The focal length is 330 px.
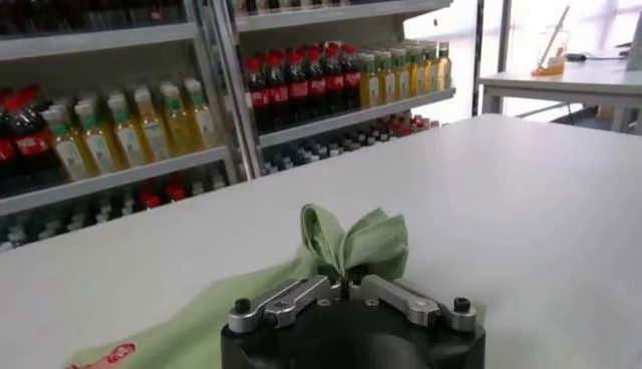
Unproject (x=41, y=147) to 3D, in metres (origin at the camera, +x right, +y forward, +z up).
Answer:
(-0.724, 0.849, 0.108)

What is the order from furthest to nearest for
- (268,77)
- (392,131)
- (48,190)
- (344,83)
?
1. (392,131)
2. (344,83)
3. (268,77)
4. (48,190)

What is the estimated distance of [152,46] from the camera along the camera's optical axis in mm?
1175

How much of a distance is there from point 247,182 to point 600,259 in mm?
467

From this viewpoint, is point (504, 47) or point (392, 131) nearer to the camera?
point (392, 131)

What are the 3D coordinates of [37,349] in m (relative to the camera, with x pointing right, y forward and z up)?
(-0.246, 0.285, -0.138)

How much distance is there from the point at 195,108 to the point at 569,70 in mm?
1292

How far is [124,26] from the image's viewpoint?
0.88 meters

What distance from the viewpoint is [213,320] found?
291 millimetres

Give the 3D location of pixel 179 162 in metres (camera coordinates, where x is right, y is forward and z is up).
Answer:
(-0.423, 0.983, 0.080)

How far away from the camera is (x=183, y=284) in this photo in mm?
342

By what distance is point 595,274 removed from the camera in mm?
290

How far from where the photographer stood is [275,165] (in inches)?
50.61

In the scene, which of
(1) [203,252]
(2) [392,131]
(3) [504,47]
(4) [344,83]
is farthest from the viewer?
(3) [504,47]

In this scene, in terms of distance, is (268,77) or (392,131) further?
(392,131)

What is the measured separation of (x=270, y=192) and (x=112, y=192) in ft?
2.98

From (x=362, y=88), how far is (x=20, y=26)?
0.99 meters

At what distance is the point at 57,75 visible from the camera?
1.08 meters

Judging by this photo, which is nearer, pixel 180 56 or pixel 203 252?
pixel 203 252

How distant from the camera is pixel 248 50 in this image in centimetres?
130.4

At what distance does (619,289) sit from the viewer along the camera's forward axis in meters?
0.27

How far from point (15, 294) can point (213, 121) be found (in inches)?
28.90

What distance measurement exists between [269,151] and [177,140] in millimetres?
435
